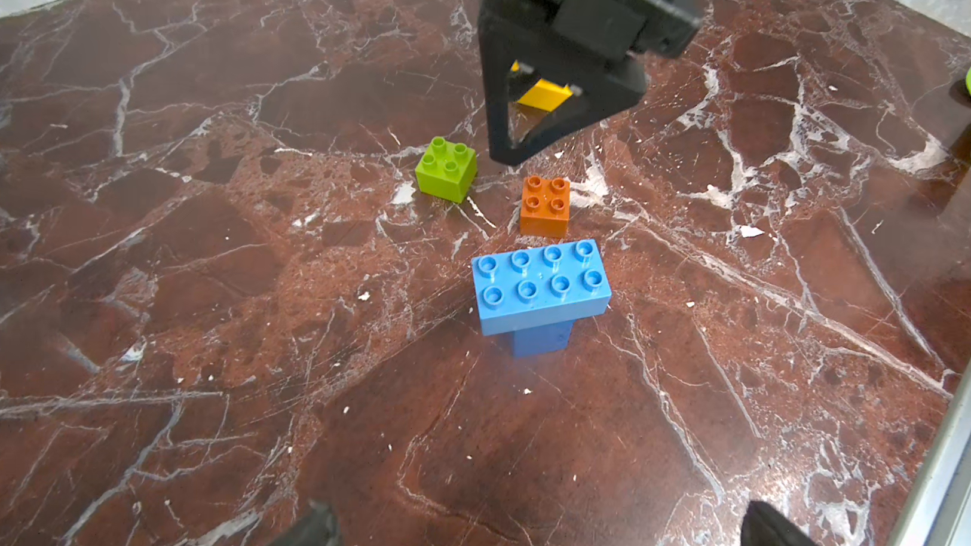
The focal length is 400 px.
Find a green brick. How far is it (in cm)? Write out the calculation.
Pixel: (447, 167)
Edges: (421, 161), (473, 177)
Size in the image = √((473 - 421)² + (177 - 161)²) = 54 px
Physical size ≈ 3.6 cm
Depth = focal length · physical size / size in the image = 400 · 3.6 / 54 = 26.7 cm
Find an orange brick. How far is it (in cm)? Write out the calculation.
Pixel: (543, 195)
Edges: (543, 236), (547, 180)
Size in the image = √((547 - 543)² + (236 - 180)²) = 56 px
Physical size ≈ 3.5 cm
Depth = focal length · physical size / size in the image = 400 · 3.5 / 56 = 25.0 cm
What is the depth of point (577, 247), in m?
0.198
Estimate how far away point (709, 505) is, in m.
0.207
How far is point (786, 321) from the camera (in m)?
0.258
